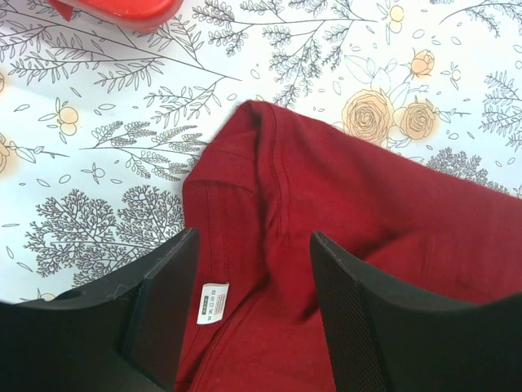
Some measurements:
[request] Direction in the image for moving the red plastic basket at <142, 15> to the white label at <213, 301>? Answer up or down.
[reply] down
[request] Does the red plastic basket at <142, 15> need to be pushed right or left to be horizontally centred in the photo?
[reply] right
[request] In this photo, is the white label at <213, 301> on the right or the left side of the gripper?
[reply] left
[request] To get the red plastic basket at <142, 15> over to the white label at <213, 301>, would it have to move closer to the camera or farther from the camera?
[reply] farther
